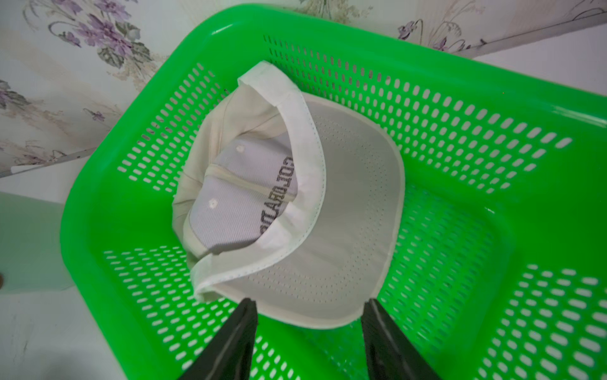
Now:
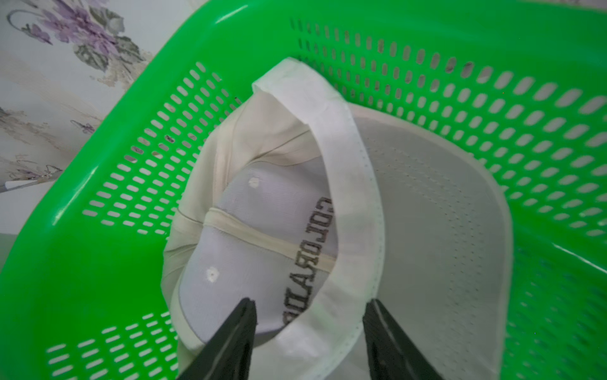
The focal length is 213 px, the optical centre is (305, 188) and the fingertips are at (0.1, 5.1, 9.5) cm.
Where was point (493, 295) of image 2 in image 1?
[392, 212]
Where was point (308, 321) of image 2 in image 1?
[275, 227]
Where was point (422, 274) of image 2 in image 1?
[349, 200]
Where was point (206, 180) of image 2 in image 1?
[204, 149]
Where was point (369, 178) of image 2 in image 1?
[316, 142]
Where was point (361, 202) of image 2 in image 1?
[311, 157]
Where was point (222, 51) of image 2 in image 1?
[215, 55]
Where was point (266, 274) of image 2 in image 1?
[248, 203]
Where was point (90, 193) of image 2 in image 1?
[123, 154]
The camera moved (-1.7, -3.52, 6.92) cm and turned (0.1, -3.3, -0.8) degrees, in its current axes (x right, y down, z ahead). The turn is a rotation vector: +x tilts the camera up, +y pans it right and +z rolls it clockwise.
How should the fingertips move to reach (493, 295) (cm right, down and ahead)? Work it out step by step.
In image 1: (392, 212)
Lens distortion: small
Corrected for the turn = (392, 212) rotated by (-0.1, 3.3, 0.8) degrees = (406, 214)
Parallax in x = 406 - 493 = -87 px
Pixels from centre = 406 - 305 = 101 px
Depth = (focal length * move right - pixels from centre * move ahead) / parallax = (213 * (-1.7) - 101 * 6.92) / (-87) = (-362.1 - 698.92) / (-87) = -1061.02 / (-87) = 12.2 cm
Right of the camera: about 10.8 cm
Down from the camera: about 5.7 cm
Offset = (right, down, depth) - fingertips = (10.8, 5.7, 12.2) - (0.1, 5.1, 9.5) = (10.7, 0.6, 2.7) cm
Between the fingers? no
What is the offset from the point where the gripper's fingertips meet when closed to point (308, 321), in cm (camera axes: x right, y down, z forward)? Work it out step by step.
In image 1: (275, 227)
Lens distortion: small
Corrected for the turn = (275, 227) rotated by (-0.1, 3.3, 0.8) degrees = (287, 227)
Parallax in y = 227 - 321 = -94 px
Pixels from centre = 227 - 188 = 39 px
Depth = (focal length * move down - pixels from centre * move ahead) / parallax = (213 * (-3.52) - 39 * 6.92) / (-94) = (-749.76 - 269.88) / (-94) = -1019.64 / (-94) = 10.8 cm
Right of the camera: about 0.1 cm
Down from the camera: about 6.2 cm
Offset = (right, down, depth) - fingertips = (0.1, 6.2, 10.8) - (0.1, 5.1, 9.5) = (0.0, 1.1, 1.3) cm
Between the fingers? maybe
